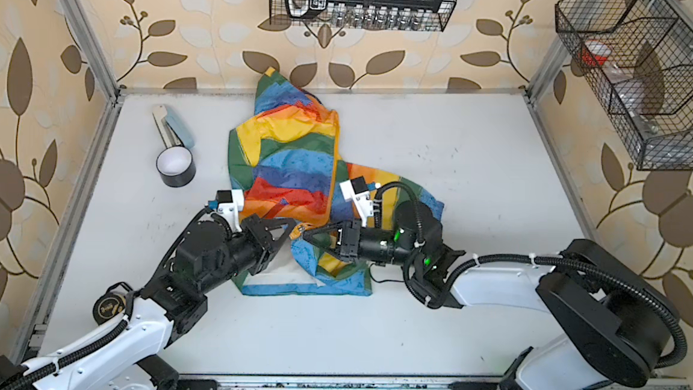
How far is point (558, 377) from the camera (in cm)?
57.5
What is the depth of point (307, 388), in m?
0.78
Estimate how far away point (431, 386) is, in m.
0.79
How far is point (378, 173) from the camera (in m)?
1.06
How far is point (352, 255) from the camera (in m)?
0.71
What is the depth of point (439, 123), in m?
1.22
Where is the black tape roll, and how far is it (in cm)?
(175, 165), 107.7 cm
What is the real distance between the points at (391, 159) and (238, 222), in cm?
49.2
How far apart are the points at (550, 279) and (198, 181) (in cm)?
76.5
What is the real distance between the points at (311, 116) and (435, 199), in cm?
35.2
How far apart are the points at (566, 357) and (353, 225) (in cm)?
32.5
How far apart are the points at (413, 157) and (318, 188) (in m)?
0.28
